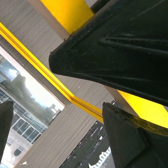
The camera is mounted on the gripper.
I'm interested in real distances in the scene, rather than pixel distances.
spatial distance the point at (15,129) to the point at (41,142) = 8.8 centimetres
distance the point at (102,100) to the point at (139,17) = 46.2 centimetres
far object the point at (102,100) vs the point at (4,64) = The point at (102,100)
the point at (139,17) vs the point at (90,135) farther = The point at (90,135)
